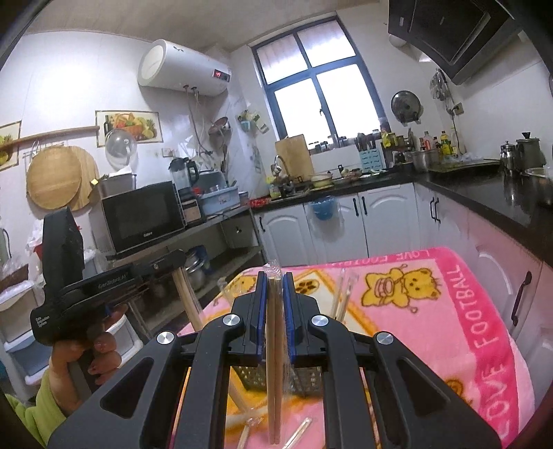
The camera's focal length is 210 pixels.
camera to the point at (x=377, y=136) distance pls 165.4 cm
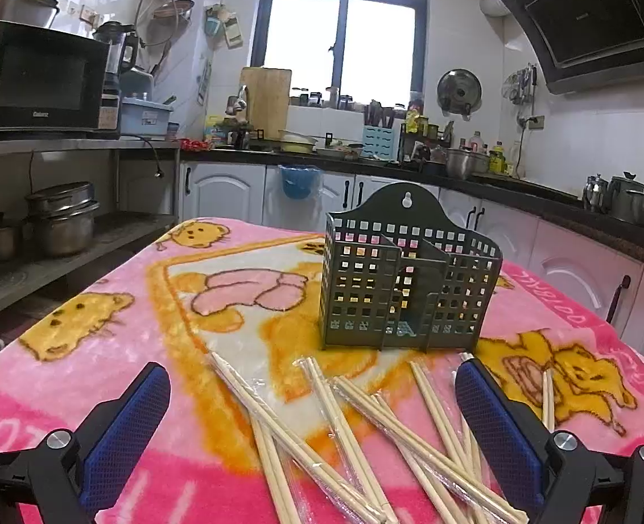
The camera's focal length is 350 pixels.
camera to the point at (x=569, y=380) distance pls 29.8 cm
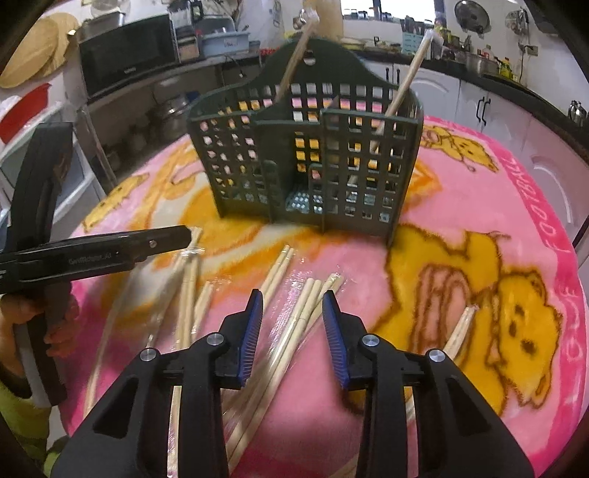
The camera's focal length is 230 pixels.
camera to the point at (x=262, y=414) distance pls 10.1 cm
